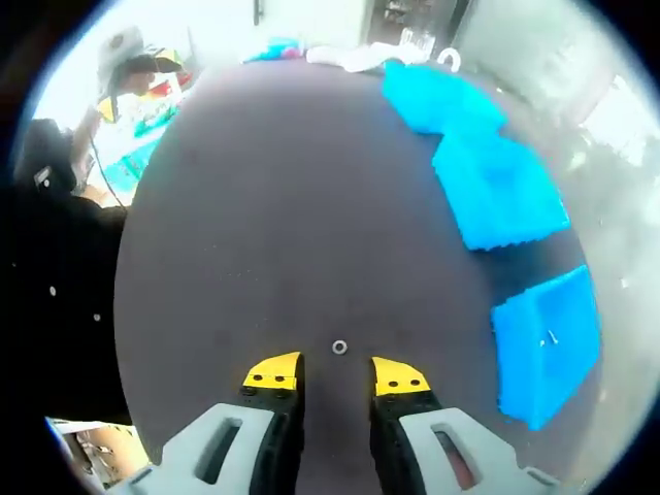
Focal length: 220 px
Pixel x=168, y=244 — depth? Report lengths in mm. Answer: That's 149 mm.
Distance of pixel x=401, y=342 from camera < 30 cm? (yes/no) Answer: Yes
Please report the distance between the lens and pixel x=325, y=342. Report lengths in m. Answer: About 0.139 m.
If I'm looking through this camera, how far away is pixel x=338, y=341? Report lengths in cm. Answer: 13.8 cm or so.
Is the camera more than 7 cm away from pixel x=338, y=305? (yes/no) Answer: Yes
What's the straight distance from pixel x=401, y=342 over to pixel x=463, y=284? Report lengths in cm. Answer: Close to 7.4 cm.
